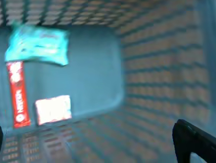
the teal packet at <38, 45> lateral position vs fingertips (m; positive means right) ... -0.106
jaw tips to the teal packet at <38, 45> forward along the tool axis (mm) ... 267
